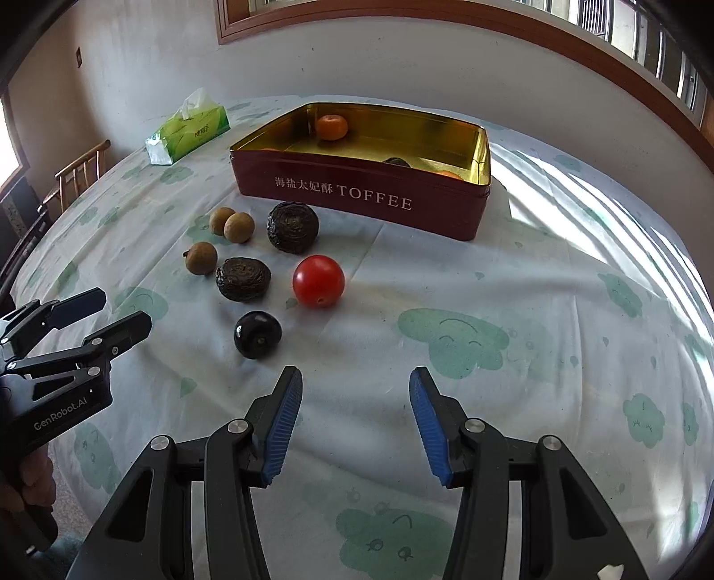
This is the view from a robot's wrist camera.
Between the orange at (x=331, y=126) and the shiny dark plum at (x=258, y=335), the one lying at greater depth is the orange.
Judging by eye, the green tissue pack at (x=188, y=130) is 0.315 m from the camera.
The distance from the orange at (x=331, y=126) to the red toffee tin at (x=357, y=196) is 0.171 m.
Of the red toffee tin at (x=357, y=196) and the red tomato at (x=318, y=281), the lower depth value goes to the red tomato.
The vector from the red tomato at (x=318, y=281) to the green tissue pack at (x=188, y=130) has a length of 0.400 m.
